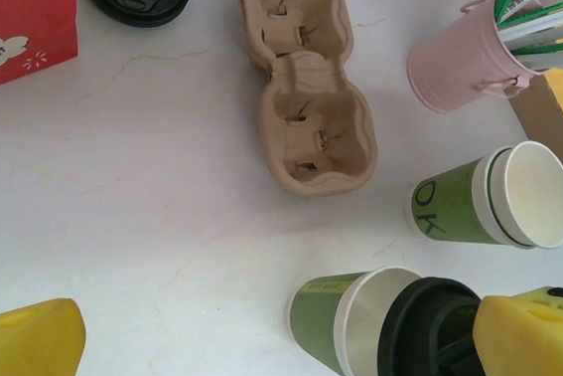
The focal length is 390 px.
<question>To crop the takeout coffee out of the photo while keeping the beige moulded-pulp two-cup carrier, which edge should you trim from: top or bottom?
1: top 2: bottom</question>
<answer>2</answer>
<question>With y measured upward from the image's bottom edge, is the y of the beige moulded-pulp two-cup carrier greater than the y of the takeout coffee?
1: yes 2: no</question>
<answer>1</answer>
